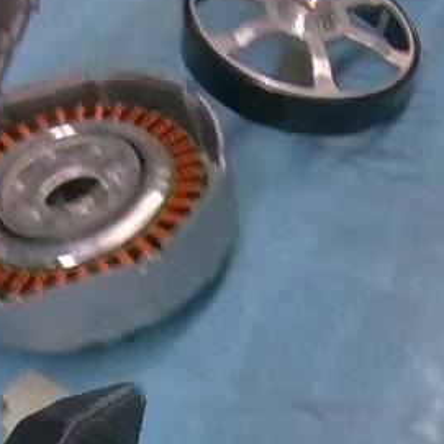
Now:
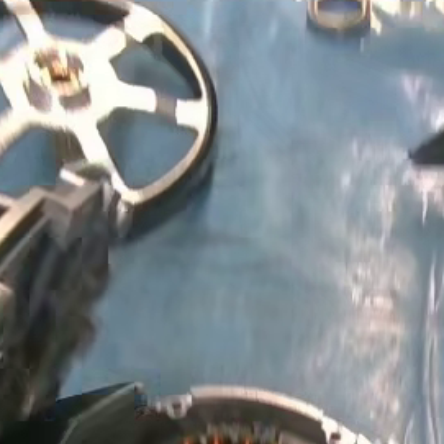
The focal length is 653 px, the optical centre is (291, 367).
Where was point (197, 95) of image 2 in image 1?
[406, 47]
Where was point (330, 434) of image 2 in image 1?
moved
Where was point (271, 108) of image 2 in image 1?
out of view
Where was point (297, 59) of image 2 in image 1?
out of view
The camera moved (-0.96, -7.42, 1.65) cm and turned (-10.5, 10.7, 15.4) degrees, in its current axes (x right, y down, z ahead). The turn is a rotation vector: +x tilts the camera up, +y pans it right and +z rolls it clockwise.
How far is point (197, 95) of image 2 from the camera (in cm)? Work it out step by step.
Match in image 1: (406, 47)
Lens distortion: small
Corrected for the turn = (406, 47) rotated by (10.5, -10.7, -15.4) degrees = (174, -121)
Shift in y = -121 − 95 = -216 px
Pixels from centre = -121 − 367 = -488 px
Depth = (focal length × move down − pixels from centre × move ahead) / shift = (653 × (-7.42) − (-488) × 1.65) / (-216) = (-4845.26 − (-805.2)) / (-216) = -4040.06 / (-216) = 18.7 cm
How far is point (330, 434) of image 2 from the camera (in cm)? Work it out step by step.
Match in image 1: it moved, so can't triangulate
Depth ≈ 13.6 cm
